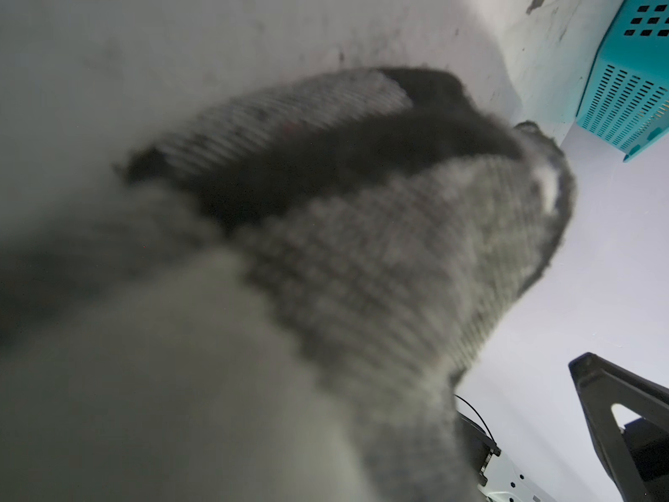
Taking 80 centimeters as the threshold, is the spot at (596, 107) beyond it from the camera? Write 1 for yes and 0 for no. 0
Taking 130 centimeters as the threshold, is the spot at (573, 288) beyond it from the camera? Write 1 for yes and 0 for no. 0
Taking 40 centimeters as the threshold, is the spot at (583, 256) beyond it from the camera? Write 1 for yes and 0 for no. 1
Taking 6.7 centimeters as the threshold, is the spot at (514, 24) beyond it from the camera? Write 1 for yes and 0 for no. 1
